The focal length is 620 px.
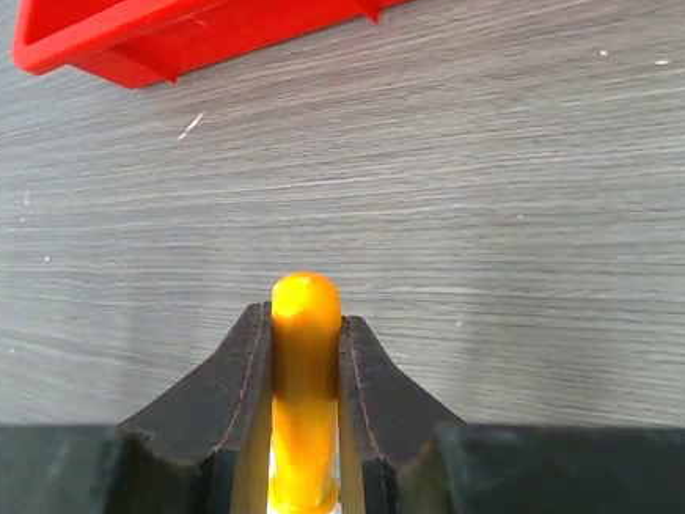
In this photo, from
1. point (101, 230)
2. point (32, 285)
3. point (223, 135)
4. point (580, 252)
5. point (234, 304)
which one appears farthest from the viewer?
point (32, 285)

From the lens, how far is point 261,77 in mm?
343

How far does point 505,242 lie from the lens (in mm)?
247

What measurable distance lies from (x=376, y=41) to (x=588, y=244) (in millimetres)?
146

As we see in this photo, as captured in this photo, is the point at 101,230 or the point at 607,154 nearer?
the point at 607,154

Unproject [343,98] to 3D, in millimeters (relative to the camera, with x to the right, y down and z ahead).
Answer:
(0, -79, 307)

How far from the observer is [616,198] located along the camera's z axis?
227 mm

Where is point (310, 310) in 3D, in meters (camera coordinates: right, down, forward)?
(-0.007, 0.011, 0.128)

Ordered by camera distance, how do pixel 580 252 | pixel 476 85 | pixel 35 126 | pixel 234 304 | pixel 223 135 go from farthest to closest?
1. pixel 35 126
2. pixel 223 135
3. pixel 234 304
4. pixel 476 85
5. pixel 580 252

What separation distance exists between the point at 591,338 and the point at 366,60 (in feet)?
0.553

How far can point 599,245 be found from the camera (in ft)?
0.743

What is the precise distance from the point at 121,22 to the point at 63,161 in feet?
0.610

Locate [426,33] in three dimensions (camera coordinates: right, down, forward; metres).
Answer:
(0.039, -0.104, 0.287)

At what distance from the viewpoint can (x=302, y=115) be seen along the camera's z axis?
0.320 meters

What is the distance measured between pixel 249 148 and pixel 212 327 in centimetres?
10.0

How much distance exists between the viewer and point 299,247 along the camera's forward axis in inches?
12.00

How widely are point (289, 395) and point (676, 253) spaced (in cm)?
14.9

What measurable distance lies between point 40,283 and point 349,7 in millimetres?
295

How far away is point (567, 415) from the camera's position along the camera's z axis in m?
0.222

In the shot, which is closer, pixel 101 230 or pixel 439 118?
pixel 439 118

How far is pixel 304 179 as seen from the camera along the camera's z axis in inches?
12.25

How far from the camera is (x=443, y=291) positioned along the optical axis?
0.845 ft

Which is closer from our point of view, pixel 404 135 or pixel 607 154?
pixel 607 154
